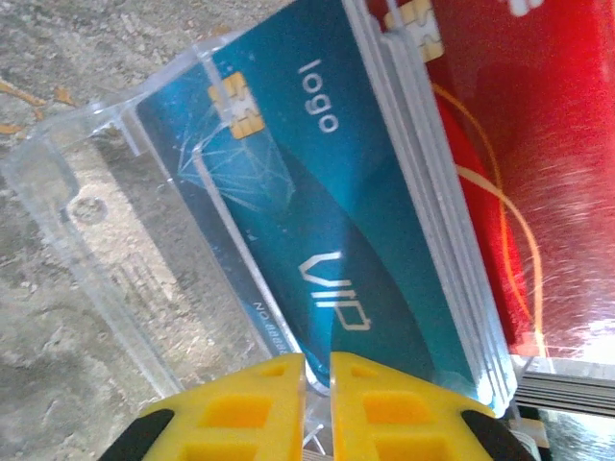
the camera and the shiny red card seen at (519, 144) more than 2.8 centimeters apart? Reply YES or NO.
YES.
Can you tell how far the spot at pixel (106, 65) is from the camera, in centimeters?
Its depth is about 10.2 centimeters.
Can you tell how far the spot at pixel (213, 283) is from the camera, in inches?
Depth: 4.8 inches.
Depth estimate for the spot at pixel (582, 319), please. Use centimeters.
Depth: 8.0 centimeters.
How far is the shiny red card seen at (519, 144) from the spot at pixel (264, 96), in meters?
Roughly 0.048 meters.
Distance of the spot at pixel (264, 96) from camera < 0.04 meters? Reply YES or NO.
NO.
